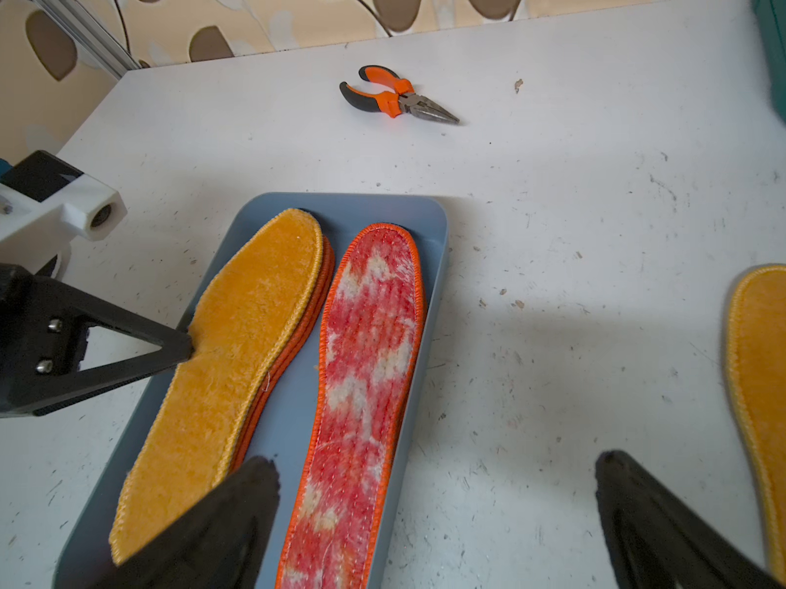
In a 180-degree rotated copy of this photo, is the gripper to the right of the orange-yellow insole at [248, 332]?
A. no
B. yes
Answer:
A
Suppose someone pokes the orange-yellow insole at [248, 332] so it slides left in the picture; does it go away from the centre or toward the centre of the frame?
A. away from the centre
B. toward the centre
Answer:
A
